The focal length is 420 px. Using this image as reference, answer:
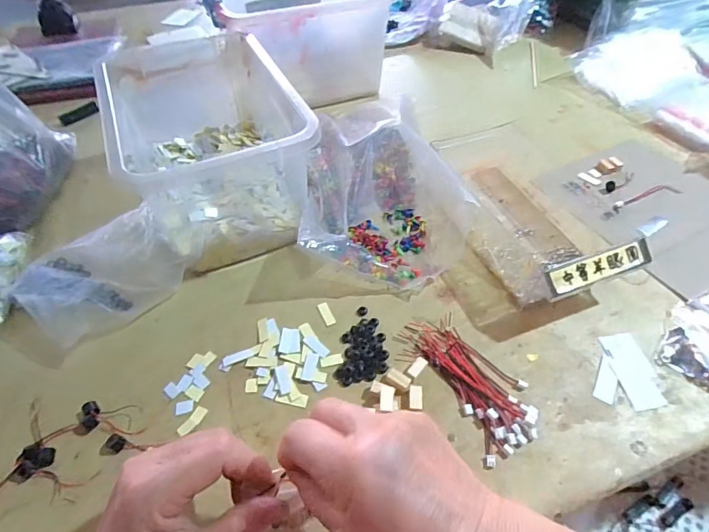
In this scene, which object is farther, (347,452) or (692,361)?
(692,361)

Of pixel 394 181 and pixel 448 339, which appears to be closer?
pixel 448 339

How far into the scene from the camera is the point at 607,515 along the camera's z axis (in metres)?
0.669

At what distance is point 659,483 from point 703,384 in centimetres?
44.4

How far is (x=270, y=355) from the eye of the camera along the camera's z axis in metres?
0.397

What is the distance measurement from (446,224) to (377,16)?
1.191ft

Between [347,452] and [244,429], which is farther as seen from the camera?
[244,429]

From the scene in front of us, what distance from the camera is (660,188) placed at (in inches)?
21.71

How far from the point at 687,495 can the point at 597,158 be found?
0.576 meters

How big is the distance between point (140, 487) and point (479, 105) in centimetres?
70.6

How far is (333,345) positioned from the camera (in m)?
0.407

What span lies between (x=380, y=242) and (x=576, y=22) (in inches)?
31.99

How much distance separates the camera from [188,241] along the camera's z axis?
46.0 centimetres

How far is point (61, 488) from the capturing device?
1.063ft

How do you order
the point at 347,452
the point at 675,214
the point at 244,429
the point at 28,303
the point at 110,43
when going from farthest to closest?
the point at 110,43 → the point at 675,214 → the point at 28,303 → the point at 244,429 → the point at 347,452

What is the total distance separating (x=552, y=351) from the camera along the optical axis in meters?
0.404

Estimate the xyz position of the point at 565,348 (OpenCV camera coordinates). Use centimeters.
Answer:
(20.5, 8.1, 40.6)

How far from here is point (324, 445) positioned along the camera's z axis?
206 mm

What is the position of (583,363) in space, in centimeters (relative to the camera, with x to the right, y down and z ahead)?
(21.6, 9.2, 39.6)

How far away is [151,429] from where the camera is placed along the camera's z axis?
1.148ft

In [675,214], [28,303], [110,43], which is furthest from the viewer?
[110,43]

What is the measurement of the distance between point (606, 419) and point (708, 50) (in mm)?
808

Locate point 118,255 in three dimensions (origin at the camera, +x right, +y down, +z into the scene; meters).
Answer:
(-0.247, -0.011, 0.437)
